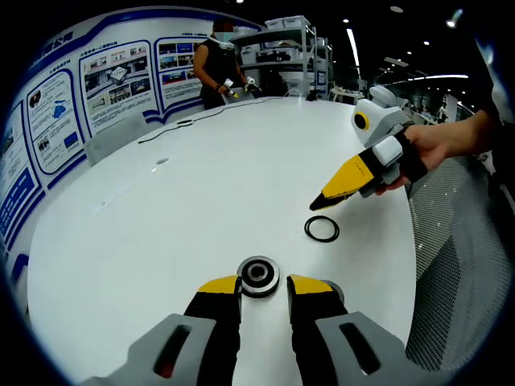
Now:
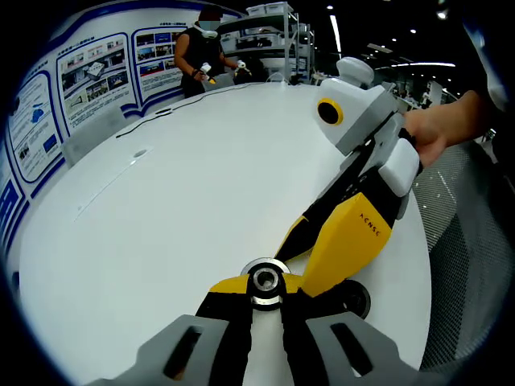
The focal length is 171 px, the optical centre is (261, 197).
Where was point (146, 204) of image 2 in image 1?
[166, 207]
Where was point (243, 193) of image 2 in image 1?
[251, 203]
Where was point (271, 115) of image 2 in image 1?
[285, 132]
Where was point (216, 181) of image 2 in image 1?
[229, 191]
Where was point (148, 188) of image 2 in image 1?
[169, 193]
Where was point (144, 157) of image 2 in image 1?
[165, 165]
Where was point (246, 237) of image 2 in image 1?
[249, 240]
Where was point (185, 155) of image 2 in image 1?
[203, 166]
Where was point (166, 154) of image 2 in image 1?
[186, 164]
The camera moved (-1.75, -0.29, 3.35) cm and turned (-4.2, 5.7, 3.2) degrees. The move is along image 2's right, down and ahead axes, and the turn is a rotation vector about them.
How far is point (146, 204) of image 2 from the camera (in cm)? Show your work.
Match in image 1: (166, 207)
Lens distortion: too large to triangulate
Depth ~ 21.4 cm
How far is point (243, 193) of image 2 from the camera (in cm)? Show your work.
Match in image 1: (251, 203)
Lens distortion: small
With the camera's turn undone = (251, 203) rotated by (4.2, -5.7, -3.2) degrees = (234, 191)
Parallax in x = 234 - 243 = -9 px, too small to triangulate
Depth ~ 22.3 cm
